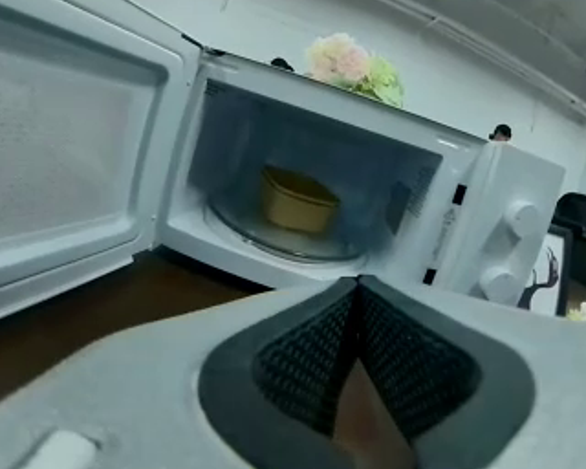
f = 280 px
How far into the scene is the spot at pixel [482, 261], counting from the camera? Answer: It's 10.3 inches away.
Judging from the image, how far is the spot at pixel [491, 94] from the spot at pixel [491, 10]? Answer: It's about 48.2 inches.
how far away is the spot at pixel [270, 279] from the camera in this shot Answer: It's about 13.4 inches away.
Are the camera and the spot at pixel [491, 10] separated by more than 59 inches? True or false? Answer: true
